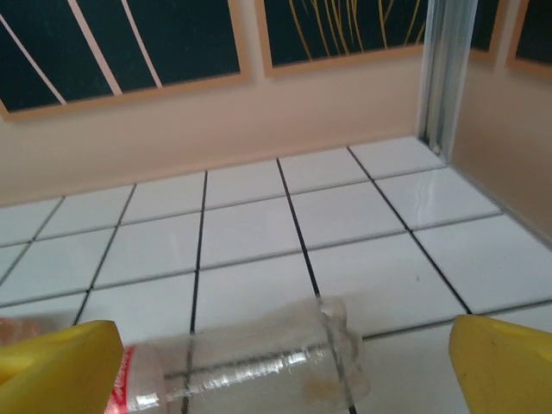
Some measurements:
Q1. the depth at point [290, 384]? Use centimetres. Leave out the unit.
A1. 21.3

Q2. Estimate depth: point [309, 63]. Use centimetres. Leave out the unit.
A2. 45.3

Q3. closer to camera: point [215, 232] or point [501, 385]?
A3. point [501, 385]

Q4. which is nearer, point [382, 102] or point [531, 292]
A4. point [531, 292]

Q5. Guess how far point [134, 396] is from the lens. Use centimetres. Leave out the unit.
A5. 15.8

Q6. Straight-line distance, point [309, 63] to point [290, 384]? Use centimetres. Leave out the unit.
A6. 39.1

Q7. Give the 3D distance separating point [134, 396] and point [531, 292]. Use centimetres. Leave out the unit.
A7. 26.8

